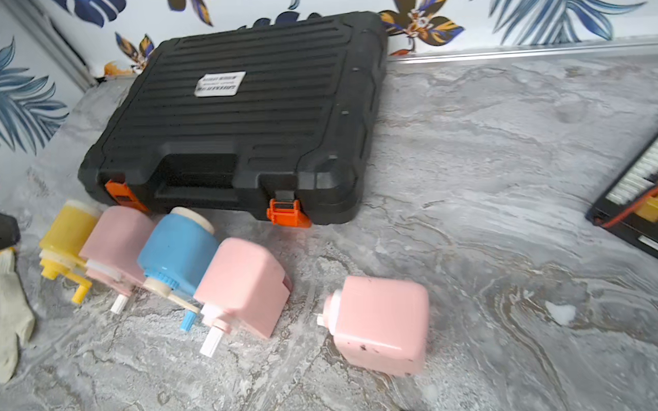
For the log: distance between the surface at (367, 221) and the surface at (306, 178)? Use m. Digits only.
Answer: 0.091
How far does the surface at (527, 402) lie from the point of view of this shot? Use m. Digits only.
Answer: 0.261
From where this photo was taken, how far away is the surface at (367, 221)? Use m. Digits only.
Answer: 0.386
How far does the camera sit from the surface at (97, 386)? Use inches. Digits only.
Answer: 13.6
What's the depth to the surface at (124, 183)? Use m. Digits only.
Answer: 0.421
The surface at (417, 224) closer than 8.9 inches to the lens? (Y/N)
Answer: N.
